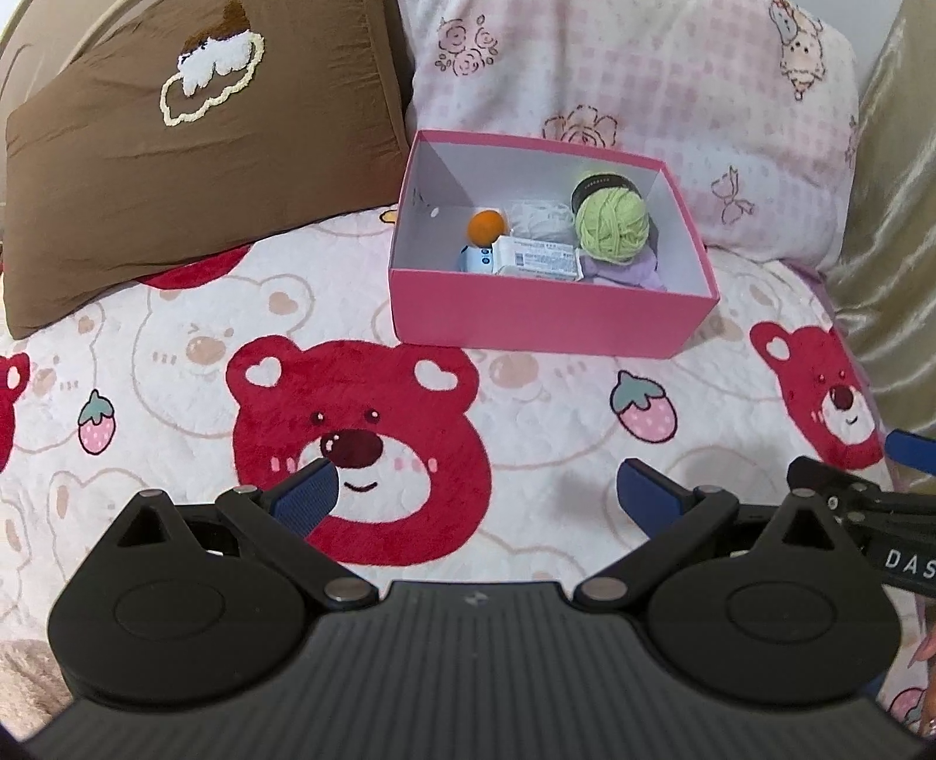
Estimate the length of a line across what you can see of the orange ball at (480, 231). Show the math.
True size ≈ 4.6 cm
Edges: (468, 241), (501, 214)
Size in pixels = √((501 − 468)² + (241 − 214)²) = 43 px
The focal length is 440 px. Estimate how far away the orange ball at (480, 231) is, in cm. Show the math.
Depth = focal length × true size ÷ size in pixels = 440 × 4.6 ÷ 43 = 47.1 cm
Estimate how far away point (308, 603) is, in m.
0.061
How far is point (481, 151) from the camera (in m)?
0.437
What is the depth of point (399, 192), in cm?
49.0
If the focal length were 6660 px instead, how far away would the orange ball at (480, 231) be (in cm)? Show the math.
Depth = focal length × true size ÷ size in pixels = 6660 × 4.6 ÷ 43 = 712.5 cm
